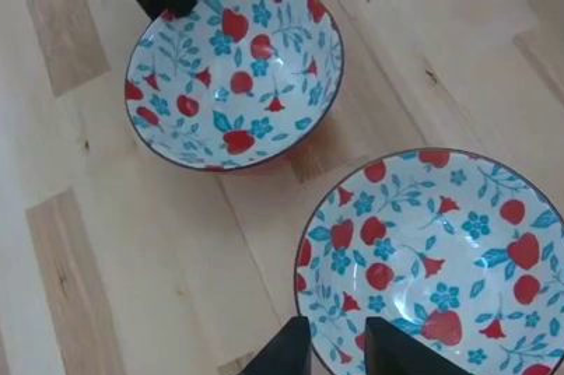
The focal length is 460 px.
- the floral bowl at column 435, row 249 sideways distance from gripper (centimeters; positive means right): +6.5
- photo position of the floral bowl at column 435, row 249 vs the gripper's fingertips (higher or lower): higher
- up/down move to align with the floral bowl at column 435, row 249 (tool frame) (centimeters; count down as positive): +2.6
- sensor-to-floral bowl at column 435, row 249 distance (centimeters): 24.0
